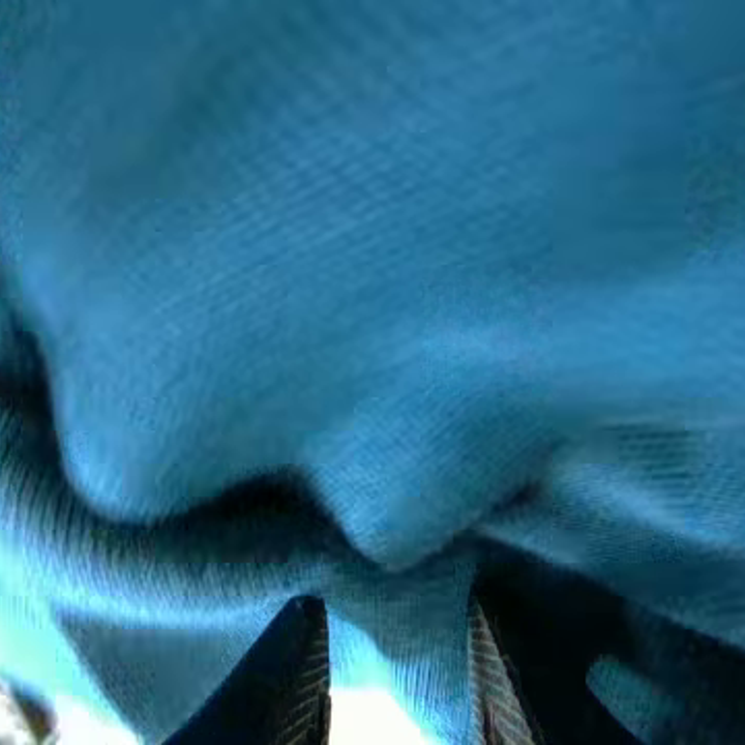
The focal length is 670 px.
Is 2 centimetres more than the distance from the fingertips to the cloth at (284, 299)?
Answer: No
